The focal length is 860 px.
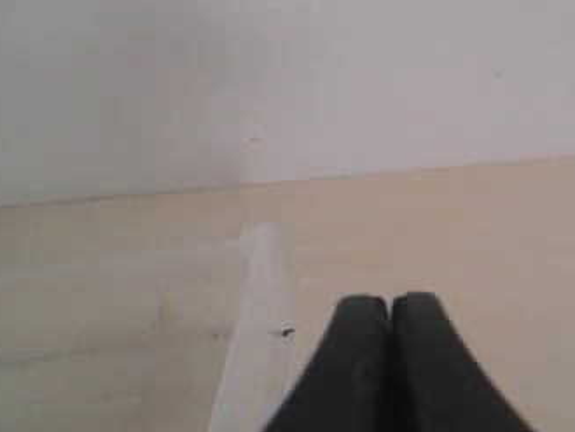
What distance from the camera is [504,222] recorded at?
0.615m

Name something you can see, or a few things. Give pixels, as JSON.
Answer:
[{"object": "clear box", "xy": [236, 364]}]

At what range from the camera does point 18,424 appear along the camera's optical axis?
19.63 inches

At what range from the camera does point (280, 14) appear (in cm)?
64.5

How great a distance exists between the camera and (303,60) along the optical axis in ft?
2.185

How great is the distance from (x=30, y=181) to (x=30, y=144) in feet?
0.117

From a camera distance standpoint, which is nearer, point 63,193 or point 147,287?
point 147,287

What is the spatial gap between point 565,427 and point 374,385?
14.44 inches

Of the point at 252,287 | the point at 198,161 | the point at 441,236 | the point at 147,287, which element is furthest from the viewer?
the point at 198,161

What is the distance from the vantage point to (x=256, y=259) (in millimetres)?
465

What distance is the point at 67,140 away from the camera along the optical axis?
726mm

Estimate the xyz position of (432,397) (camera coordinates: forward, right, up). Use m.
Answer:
(0.089, 0.015, -0.018)

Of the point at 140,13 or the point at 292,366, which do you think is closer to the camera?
the point at 292,366

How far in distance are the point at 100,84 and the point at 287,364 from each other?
0.305 meters

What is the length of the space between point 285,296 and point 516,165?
0.251 m

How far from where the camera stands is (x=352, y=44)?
0.654 meters

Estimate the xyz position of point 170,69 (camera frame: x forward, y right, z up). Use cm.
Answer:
(68.1, -9.2, 11.5)

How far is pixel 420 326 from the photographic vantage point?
105mm
